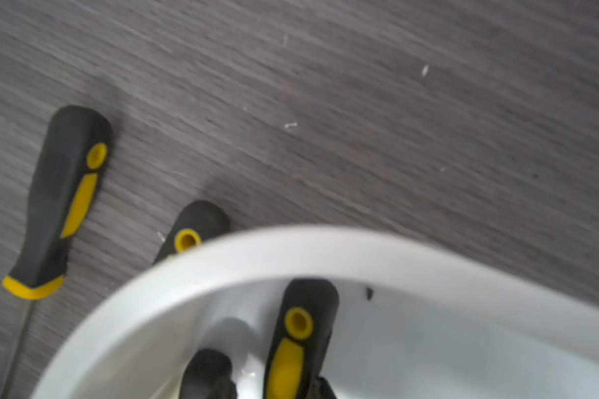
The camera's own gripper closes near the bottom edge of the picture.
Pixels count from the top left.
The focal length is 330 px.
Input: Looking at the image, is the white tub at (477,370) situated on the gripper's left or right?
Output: Right
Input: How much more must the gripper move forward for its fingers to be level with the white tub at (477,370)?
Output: Approx. 0.008 m
